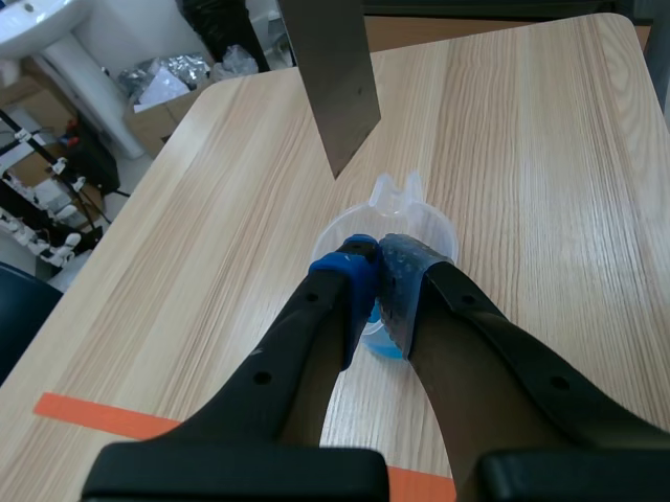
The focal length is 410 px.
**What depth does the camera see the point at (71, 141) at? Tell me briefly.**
It's 2.006m away.

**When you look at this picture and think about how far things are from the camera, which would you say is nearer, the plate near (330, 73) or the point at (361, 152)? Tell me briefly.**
the plate near (330, 73)

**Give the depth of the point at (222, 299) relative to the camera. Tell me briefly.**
It's roughly 0.393m from the lens.

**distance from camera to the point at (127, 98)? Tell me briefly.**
About 2.193m.

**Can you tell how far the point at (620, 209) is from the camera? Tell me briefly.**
Estimated at 0.325m.

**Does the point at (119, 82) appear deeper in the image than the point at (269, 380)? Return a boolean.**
True

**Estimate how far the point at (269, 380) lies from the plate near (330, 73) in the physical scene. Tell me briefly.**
roughly 0.122m

